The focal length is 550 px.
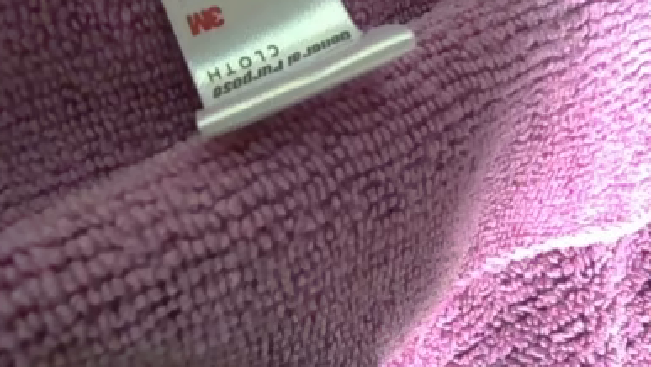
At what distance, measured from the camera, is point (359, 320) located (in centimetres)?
9.2

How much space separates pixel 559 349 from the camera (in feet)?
0.451

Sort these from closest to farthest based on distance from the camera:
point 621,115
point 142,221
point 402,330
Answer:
point 142,221 → point 402,330 → point 621,115

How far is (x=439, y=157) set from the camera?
99 mm

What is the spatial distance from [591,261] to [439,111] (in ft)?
0.239

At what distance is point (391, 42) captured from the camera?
0.317ft

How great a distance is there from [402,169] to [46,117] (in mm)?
58

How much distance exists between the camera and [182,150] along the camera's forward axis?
0.087 m

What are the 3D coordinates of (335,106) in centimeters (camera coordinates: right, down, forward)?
(0.2, -1.3, 9.3)

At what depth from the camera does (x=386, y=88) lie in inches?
3.78

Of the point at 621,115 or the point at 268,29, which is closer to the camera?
the point at 268,29

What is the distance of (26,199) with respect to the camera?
84 millimetres

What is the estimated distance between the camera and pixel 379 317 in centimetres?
9.4

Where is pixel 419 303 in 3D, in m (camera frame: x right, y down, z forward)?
(0.017, 0.022, 0.101)

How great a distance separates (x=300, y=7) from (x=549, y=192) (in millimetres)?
70

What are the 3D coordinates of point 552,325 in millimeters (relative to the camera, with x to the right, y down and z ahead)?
(58, 36, 137)

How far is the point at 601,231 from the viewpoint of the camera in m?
0.134

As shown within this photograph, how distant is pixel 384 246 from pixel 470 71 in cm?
3.7

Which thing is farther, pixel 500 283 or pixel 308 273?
pixel 500 283

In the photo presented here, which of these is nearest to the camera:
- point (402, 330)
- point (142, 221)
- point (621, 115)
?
point (142, 221)

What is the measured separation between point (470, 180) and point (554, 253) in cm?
4.8

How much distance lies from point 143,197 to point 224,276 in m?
0.017

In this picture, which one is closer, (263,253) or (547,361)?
(263,253)
